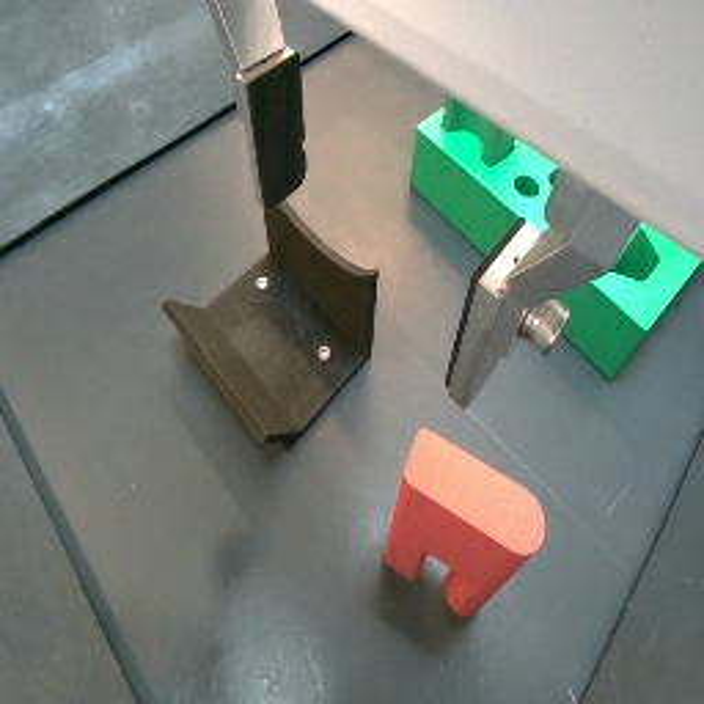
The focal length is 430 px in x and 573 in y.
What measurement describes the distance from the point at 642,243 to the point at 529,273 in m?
0.32

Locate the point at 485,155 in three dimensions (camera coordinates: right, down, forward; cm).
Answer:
(12.2, -12.8, 37.0)

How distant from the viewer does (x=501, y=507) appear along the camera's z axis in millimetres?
189

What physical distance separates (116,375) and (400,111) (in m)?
0.37

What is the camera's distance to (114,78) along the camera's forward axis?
42.7cm

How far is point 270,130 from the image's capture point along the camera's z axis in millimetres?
157

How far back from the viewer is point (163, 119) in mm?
450

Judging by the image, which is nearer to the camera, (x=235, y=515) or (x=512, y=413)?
(x=235, y=515)

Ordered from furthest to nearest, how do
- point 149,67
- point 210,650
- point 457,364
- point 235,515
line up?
1. point 149,67
2. point 235,515
3. point 210,650
4. point 457,364

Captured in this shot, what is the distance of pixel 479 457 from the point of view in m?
0.31

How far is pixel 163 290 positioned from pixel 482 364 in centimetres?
32.0

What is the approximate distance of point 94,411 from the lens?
322mm

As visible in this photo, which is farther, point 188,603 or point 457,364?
point 188,603

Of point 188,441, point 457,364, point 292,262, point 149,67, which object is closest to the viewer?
point 457,364

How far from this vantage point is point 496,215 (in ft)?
1.19

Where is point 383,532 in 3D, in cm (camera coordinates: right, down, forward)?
(2.7, 9.0, 28.5)

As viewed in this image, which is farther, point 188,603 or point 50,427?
point 50,427

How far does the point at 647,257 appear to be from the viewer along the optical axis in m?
0.34

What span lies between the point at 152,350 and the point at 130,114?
212 millimetres

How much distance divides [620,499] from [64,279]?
466mm

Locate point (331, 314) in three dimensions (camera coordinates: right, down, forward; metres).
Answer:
(-0.010, -0.023, 0.349)

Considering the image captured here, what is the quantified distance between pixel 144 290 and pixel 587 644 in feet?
1.26

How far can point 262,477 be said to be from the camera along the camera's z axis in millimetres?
301
